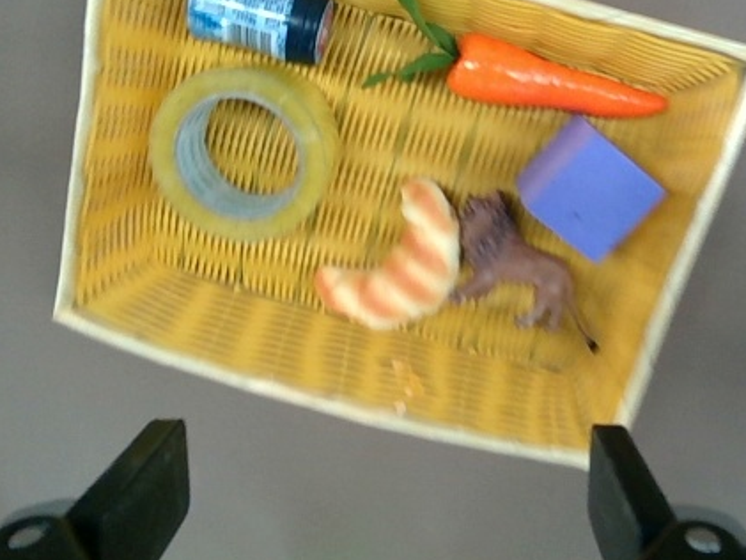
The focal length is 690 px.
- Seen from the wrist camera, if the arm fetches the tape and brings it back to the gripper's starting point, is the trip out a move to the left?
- yes
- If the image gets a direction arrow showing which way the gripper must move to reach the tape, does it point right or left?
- left
